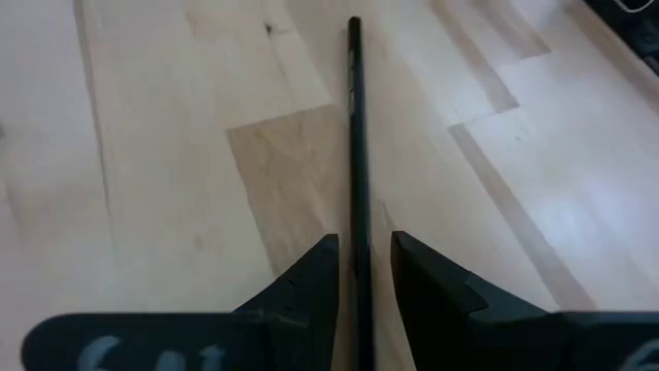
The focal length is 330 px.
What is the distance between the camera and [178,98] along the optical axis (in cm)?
13.7

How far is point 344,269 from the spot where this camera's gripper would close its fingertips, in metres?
0.013

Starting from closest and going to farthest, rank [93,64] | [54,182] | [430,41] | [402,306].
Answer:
1. [402,306]
2. [54,182]
3. [93,64]
4. [430,41]

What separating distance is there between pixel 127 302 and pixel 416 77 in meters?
0.150

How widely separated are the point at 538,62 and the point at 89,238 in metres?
0.224

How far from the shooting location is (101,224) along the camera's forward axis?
111 millimetres

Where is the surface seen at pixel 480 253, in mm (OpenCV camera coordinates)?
(57, 25, 128)

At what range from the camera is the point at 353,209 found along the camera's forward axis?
125 millimetres

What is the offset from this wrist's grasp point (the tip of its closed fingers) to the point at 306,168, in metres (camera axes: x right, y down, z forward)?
(-0.021, -0.027, 0.023)

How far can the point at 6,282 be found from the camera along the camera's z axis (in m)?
0.100

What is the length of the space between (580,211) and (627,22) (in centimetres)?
13.7

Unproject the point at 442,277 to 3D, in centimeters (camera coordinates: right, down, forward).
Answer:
(2.4, 1.9, 7.2)

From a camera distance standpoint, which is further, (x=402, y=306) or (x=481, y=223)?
(x=481, y=223)

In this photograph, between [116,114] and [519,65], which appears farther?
[519,65]

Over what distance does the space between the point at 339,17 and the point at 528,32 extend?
11.2cm

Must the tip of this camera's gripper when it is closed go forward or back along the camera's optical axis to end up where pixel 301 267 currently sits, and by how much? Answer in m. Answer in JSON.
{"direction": "back", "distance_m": 0.031}

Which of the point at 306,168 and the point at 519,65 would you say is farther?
the point at 519,65

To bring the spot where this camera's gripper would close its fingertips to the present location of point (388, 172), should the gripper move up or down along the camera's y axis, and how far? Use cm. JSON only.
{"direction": "up", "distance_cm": 2.6}

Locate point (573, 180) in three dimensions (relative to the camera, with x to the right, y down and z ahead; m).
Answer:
(0.109, -0.003, 0.150)

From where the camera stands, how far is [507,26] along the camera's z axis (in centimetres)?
19.1

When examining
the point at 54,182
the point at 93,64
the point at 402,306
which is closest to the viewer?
the point at 402,306

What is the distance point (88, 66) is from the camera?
13.8 cm

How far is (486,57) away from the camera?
17.7cm

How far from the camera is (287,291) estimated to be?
6.7cm

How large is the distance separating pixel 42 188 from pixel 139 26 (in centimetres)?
8.4

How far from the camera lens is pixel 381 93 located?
15.5 centimetres
